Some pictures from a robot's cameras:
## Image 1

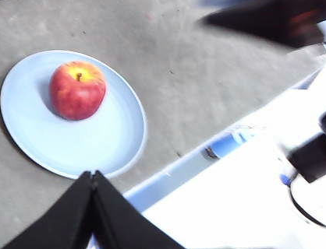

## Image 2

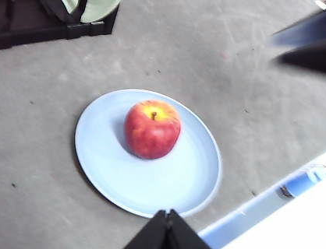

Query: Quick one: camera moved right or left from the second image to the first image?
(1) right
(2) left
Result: (1)
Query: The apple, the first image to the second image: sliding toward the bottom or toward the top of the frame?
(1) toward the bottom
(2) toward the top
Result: (1)
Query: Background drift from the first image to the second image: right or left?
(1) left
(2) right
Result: (2)
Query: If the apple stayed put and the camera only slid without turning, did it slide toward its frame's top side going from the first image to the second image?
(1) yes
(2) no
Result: (1)
